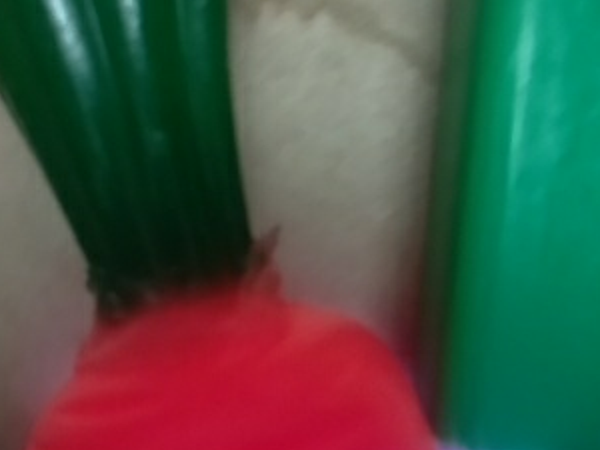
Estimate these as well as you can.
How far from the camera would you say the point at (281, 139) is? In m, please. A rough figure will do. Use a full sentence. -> The z-distance from the camera to the point at (281, 139) is 0.05 m.
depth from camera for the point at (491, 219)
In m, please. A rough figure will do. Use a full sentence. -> In camera coordinates, the point at (491, 219) has a depth of 0.05 m.
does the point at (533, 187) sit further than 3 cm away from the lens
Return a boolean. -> True
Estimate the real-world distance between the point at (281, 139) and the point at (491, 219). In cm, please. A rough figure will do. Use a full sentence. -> The real-world distance between the point at (281, 139) and the point at (491, 219) is approximately 2 cm.
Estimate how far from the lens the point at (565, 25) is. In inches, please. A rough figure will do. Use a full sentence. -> In this image, the depth of the point at (565, 25) is roughly 2 in.
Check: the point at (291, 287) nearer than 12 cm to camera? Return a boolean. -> True
